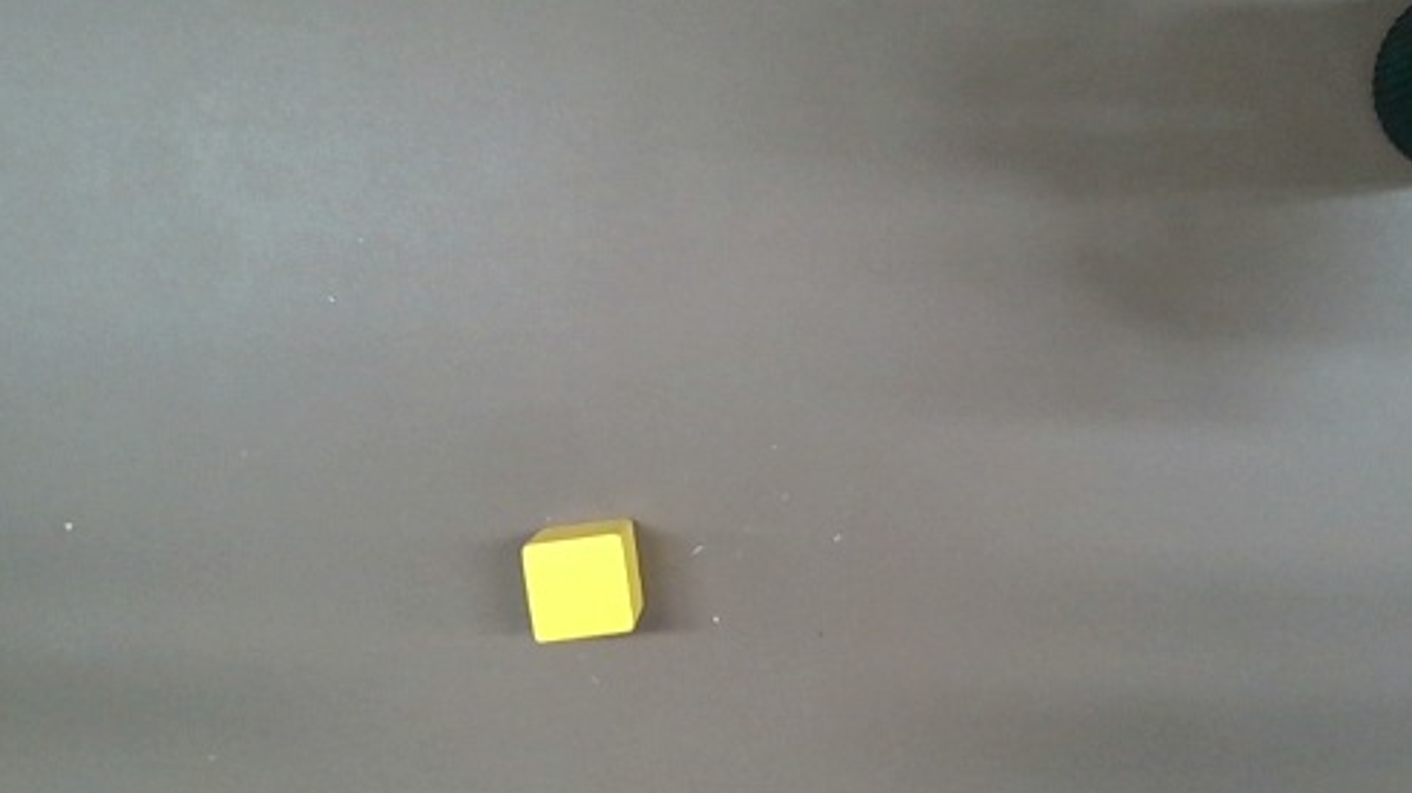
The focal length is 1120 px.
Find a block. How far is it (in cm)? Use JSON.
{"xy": [582, 584], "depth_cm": 53.7}
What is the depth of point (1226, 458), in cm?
57.5
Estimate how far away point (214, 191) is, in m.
0.574
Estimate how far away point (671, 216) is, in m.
0.570
